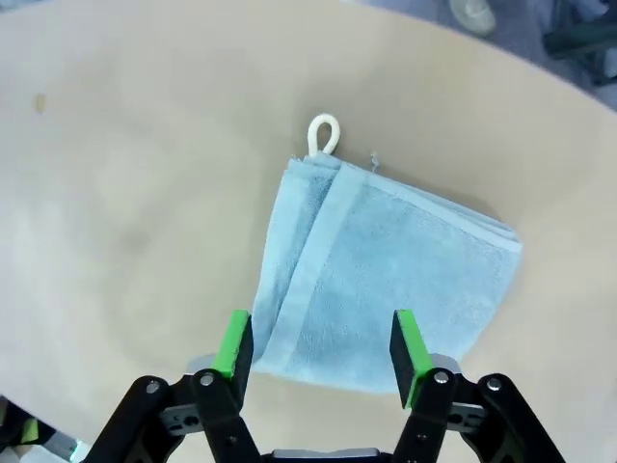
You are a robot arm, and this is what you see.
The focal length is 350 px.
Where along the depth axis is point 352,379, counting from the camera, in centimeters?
26.9
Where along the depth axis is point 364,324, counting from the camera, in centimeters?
26.5
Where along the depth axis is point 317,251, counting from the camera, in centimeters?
25.3
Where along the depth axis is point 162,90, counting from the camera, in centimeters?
23.1
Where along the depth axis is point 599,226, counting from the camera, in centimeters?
23.9
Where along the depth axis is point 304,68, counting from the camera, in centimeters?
22.1
